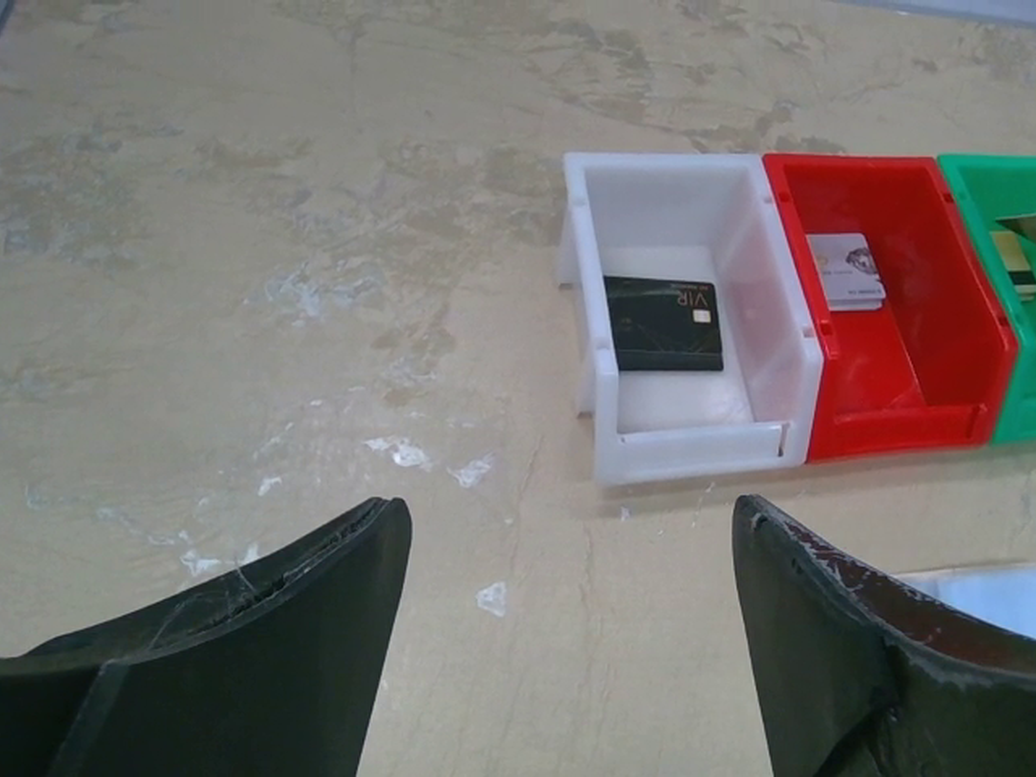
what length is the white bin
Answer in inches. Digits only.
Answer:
7.2
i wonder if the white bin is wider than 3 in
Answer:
yes
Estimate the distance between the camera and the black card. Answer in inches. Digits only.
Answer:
17.4
